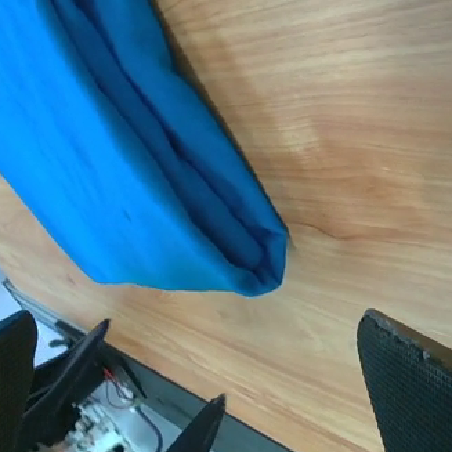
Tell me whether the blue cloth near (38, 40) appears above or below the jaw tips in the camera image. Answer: Above.
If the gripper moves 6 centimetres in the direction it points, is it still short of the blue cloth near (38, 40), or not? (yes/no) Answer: Yes.
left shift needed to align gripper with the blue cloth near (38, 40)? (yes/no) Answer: Yes.
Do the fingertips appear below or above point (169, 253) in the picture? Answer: Below.
